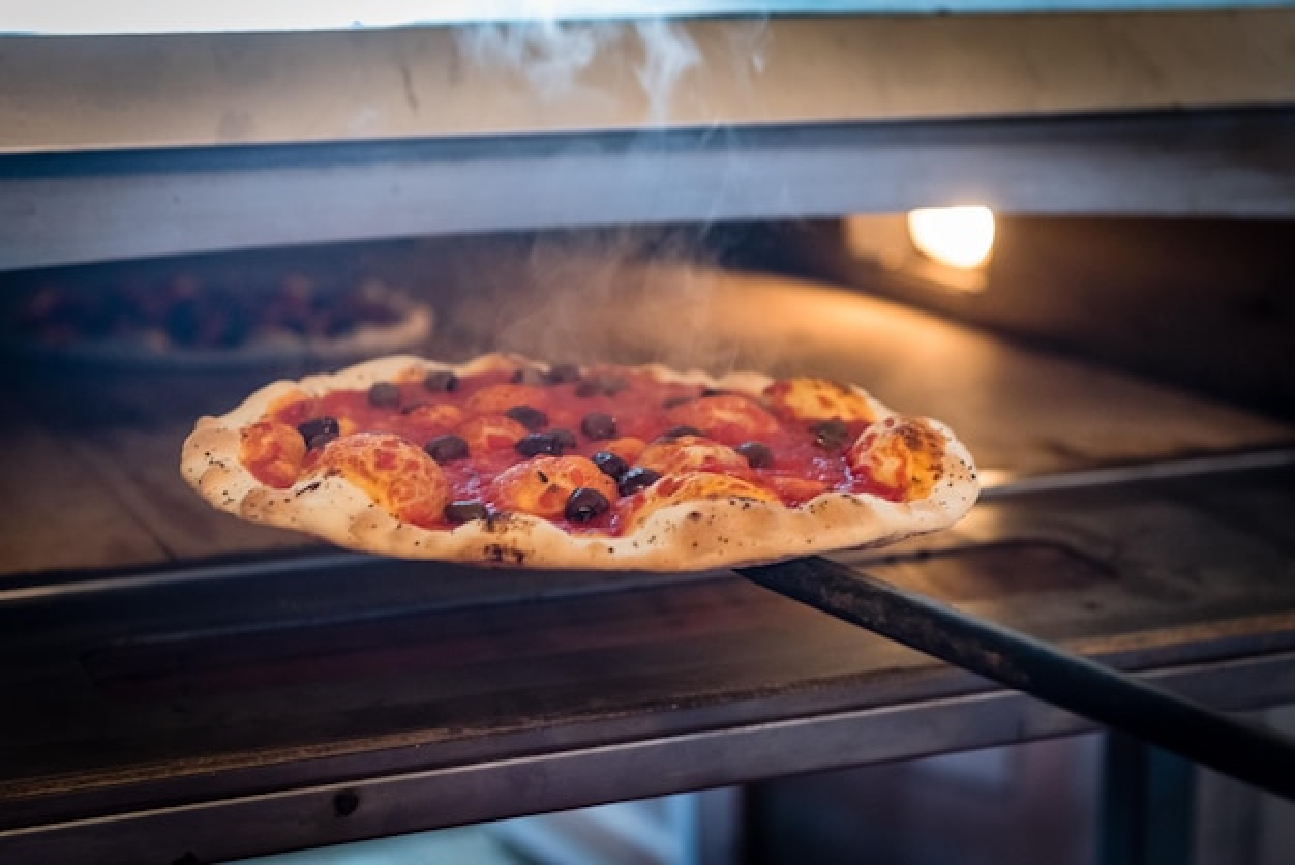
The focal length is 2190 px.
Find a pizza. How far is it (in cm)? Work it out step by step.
Location: (578, 466)
Endpoints: (187, 454), (975, 472)
Size in the image = sqrt((975 - 187)^2 + (472 - 454)^2) = 788 px
True size: about 31.6 cm
Depth = focal length * true size / size in the image = 2190 * 31.6 / 788 = 87.8 cm
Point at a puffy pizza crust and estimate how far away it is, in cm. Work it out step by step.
Location: (553, 541)
Endpoints: (181, 466), (956, 516)
Size in the image = sqrt((956 - 181)^2 + (516 - 466)^2) = 777 px
True size: about 29.2 cm
Depth = focal length * true size / size in the image = 2190 * 29.2 / 777 = 82.3 cm
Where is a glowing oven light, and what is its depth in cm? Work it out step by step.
Location: (952, 234)
Endpoints: (909, 226), (991, 241)
Size in the image = sqrt((991 - 909)^2 + (241 - 226)^2) = 83 px
True size: about 5.6 cm
Depth = focal length * true size / size in the image = 2190 * 5.6 / 83 = 147.8 cm
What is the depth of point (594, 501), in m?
0.841
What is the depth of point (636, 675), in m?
0.922
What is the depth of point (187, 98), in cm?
94.1
